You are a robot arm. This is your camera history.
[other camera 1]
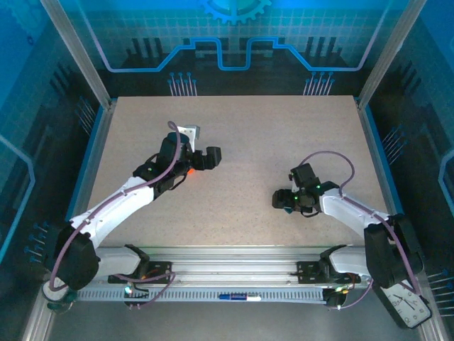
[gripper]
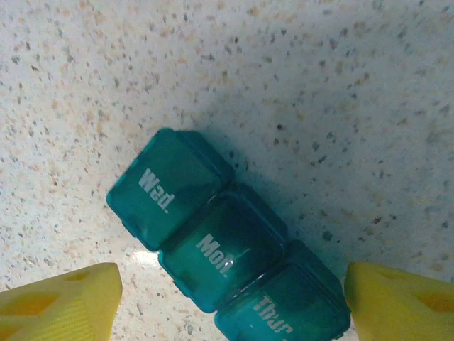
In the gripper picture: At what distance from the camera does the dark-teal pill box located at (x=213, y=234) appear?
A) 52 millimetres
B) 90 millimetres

B)

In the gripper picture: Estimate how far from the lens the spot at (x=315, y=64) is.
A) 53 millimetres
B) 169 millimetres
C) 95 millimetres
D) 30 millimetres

C)

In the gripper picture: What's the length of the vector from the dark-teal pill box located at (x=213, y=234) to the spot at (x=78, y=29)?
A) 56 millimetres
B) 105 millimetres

B)

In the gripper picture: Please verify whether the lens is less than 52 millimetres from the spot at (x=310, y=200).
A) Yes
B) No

B)

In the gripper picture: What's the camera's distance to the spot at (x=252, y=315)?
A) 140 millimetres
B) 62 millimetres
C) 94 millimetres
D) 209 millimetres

C)

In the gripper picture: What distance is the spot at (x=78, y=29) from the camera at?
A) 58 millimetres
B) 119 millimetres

B)

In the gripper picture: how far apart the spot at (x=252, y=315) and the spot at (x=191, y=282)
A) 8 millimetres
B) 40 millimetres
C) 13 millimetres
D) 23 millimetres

D)

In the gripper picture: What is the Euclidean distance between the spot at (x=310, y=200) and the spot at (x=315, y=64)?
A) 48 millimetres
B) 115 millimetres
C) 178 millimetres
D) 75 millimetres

A)

